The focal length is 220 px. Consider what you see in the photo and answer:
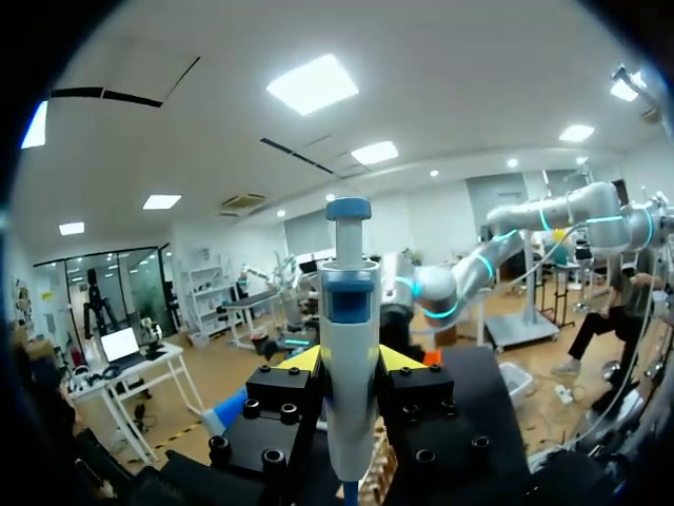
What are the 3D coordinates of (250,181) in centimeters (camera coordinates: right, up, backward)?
(-156.2, 131.1, -317.1)

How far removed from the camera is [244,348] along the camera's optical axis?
317.8 centimetres

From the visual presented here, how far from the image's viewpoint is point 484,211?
4654mm

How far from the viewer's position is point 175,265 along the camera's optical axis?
3.793m

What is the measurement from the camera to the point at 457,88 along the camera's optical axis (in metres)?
1.523

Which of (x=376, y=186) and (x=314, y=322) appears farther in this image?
(x=376, y=186)

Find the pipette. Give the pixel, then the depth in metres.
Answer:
(349, 316), 0.082 metres

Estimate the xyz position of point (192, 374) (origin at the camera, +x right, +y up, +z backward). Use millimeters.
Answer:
(-2121, -1511, -2226)

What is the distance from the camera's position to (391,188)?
5.029 metres

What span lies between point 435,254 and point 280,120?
4.491 m

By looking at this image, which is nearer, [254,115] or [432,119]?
[254,115]

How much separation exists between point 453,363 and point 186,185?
3618 mm

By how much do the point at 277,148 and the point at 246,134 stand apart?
0.486m

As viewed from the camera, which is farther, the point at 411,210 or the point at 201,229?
the point at 411,210

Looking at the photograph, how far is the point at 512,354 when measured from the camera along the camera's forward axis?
163.2 cm

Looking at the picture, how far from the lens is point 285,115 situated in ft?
5.907

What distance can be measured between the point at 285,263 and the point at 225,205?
183.4 cm

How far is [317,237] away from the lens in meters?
5.997
